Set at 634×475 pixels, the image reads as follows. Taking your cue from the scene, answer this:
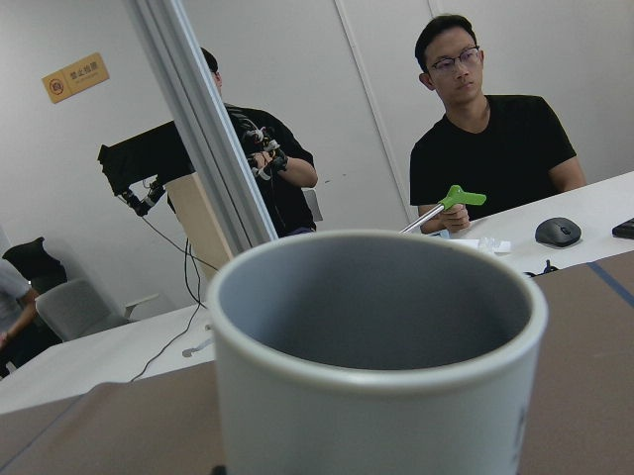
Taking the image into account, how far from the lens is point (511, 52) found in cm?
225.2

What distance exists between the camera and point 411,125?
2400 mm

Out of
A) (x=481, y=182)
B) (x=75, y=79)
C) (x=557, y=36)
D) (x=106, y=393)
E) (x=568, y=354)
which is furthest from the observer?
(x=75, y=79)

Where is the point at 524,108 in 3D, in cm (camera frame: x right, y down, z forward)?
(62.2, -38.6, 138.1)

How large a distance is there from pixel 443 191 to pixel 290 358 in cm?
145.5

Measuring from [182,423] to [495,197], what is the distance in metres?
1.17

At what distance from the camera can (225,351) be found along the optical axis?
0.11 metres

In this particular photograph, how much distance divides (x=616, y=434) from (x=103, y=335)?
154.6 centimetres

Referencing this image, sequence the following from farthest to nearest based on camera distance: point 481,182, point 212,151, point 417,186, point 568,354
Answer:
point 417,186, point 481,182, point 212,151, point 568,354

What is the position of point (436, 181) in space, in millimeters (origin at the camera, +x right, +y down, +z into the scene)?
(383, -177, 1486)

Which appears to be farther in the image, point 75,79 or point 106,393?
point 75,79

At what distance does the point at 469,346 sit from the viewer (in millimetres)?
142

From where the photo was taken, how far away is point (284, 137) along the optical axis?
169.2 centimetres

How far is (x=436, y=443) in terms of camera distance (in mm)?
86

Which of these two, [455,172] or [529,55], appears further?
[529,55]

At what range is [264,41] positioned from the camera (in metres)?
2.41

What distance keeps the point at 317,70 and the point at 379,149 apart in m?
0.53

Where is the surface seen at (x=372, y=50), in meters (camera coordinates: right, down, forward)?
(0.279, -0.946, 2.338)

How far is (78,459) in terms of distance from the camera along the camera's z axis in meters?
0.56

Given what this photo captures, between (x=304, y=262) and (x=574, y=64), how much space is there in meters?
2.57

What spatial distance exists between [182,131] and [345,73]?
1.96 m

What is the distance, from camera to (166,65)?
1.848 feet

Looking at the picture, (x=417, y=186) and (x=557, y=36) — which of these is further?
(x=557, y=36)
